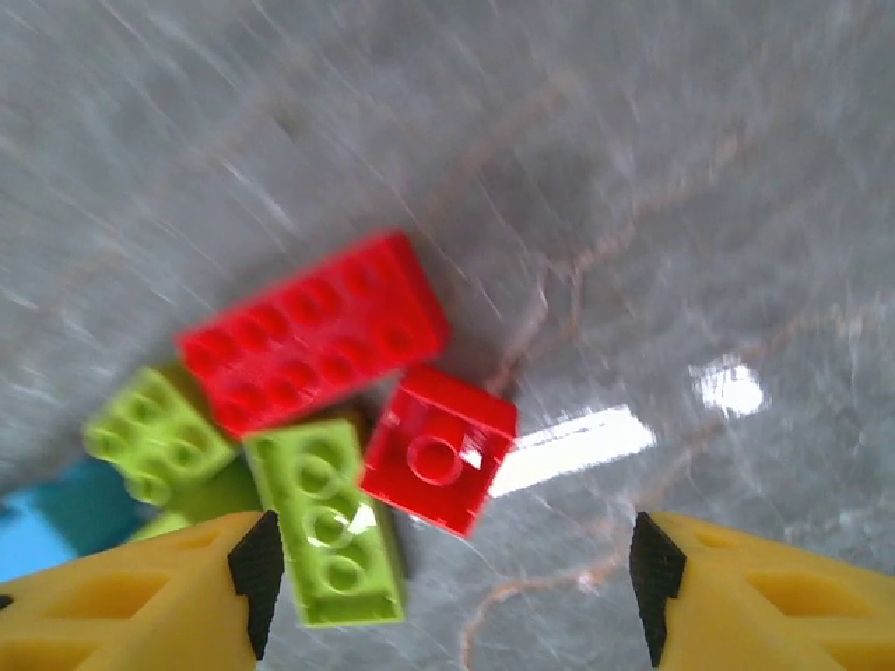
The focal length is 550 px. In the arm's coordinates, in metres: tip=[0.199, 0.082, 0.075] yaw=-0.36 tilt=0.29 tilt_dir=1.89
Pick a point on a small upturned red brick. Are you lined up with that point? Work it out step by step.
Small upturned red brick: pixel (438, 450)
Where the gripper would land: (486, 437)
Offset right in the image ~ -0.012 m
Offset up in the image ~ -0.006 m
Image right, in the arm's axes = (cos(yaw), sin(yaw)) = (cos(-0.36), sin(-0.36)) = (0.936, -0.352)
Image up, in the arm's axes = (-sin(yaw), cos(yaw)) = (0.352, 0.936)
Move = offset right * image right + offset up * image up = -0.012 * (0.936, -0.352) + (-0.006) * (0.352, 0.936) = (-0.013, -0.001) m
Goal = tip + move = (0.199, 0.082) + (-0.013, -0.001) = (0.186, 0.081) m
Distance to move = sqrt((-0.013)**2 + (-0.001)**2) = 0.013 m
Lined up (within 0.02 m)? 0.013 < 0.02, so yes
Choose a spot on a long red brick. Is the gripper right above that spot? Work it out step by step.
Long red brick: pixel (312, 336)
Where the gripper would land: (486, 437)
Offset right in the image ~ -0.043 m
Offset up in the image ~ 0.023 m
Image right, in the arm's axes = (cos(yaw), sin(yaw)) = (cos(-0.36), sin(-0.36)) = (0.936, -0.352)
Image up, in the arm's axes = (-sin(yaw), cos(yaw)) = (0.352, 0.936)
Move = offset right * image right + offset up * image up = -0.043 * (0.936, -0.352) + 0.023 * (0.352, 0.936) = (-0.032, 0.037) m
Goal = tip + move = (0.199, 0.082) + (-0.032, 0.037) = (0.167, 0.119) m
Distance to move = sqrt((-0.032)**2 + 0.037**2) = 0.049 m
Lined up (within 0.02 m)? 0.049 >= 0.02, so no
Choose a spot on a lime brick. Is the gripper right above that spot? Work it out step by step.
Lime brick: pixel (326, 522)
Where the gripper would land: (486, 437)
Offset right in the image ~ -0.047 m
Offset up in the image ~ -0.034 m
Image right, in the arm's axes = (cos(yaw), sin(yaw)) = (cos(-0.36), sin(-0.36)) = (0.936, -0.352)
Image up, in the arm's axes = (-sin(yaw), cos(yaw)) = (0.352, 0.936)
Move = offset right * image right + offset up * image up = -0.047 * (0.936, -0.352) + (-0.034) * (0.352, 0.936) = (-0.056, -0.015) m
Goal = tip + move = (0.199, 0.082) + (-0.056, -0.015) = (0.143, 0.067) m
Distance to move = sqrt((-0.056)**2 + (-0.015)**2) = 0.058 m
Lined up (within 0.02 m)? 0.058 >= 0.02, so no
